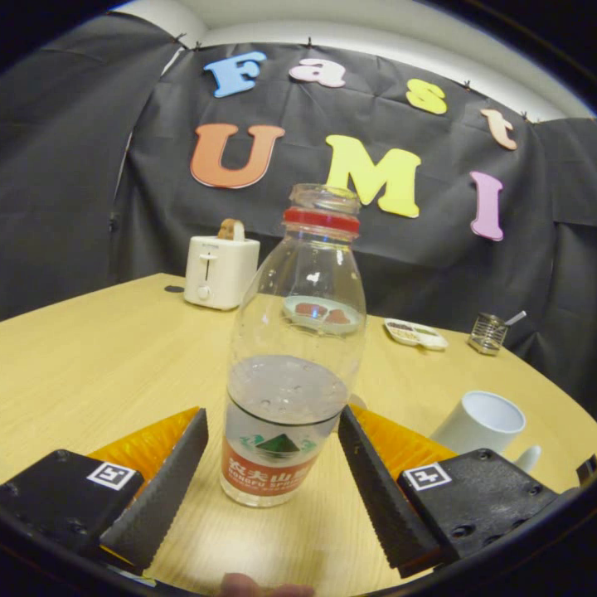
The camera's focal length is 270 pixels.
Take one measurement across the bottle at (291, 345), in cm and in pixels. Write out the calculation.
Actual size ≈ 5.4 cm
Edge pixels: (233, 334), (359, 360)
Size in pixels = √((359 - 233)² + (360 - 334)²) = 129 px
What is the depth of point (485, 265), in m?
0.741
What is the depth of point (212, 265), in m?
0.502
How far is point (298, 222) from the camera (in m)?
0.102
